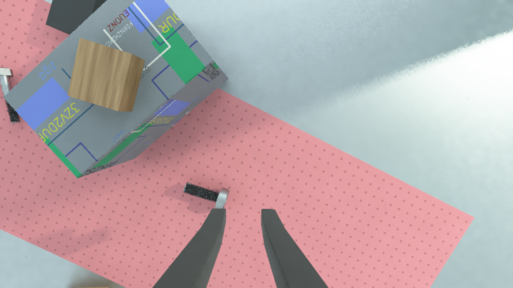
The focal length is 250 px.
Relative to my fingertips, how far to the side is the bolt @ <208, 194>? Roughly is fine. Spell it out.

thirty-seven millimetres left

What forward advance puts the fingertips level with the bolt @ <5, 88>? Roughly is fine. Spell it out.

one hundred nine millimetres

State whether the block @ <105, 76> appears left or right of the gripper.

left

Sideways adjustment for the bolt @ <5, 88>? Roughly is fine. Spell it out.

two hundred thirty-five millimetres left

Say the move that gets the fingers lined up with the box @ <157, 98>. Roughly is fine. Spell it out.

fifty-nine millimetres left and seventy-five millimetres up

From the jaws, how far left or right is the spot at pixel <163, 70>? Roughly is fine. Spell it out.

fifty-four millimetres left

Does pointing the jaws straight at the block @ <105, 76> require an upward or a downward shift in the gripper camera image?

up

